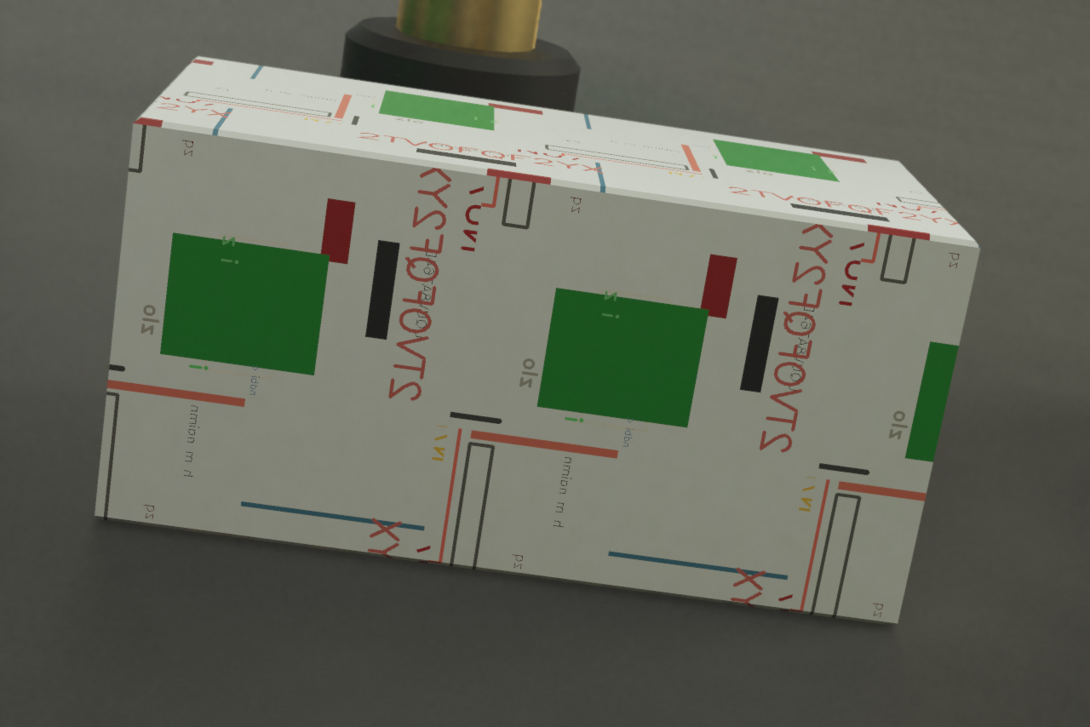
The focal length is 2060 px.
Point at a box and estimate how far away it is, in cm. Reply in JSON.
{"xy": [528, 341], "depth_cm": 31.3}
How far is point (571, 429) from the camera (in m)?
0.317
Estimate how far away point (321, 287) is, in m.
0.310
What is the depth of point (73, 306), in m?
0.426
